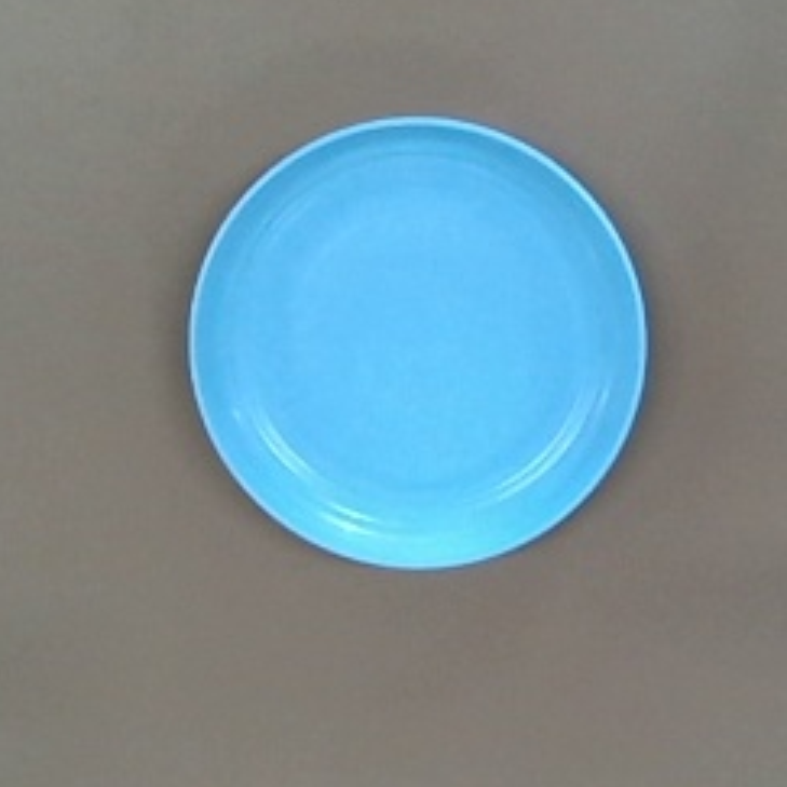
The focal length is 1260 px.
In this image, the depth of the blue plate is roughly 56.2 cm.
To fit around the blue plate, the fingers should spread 20.1 cm.
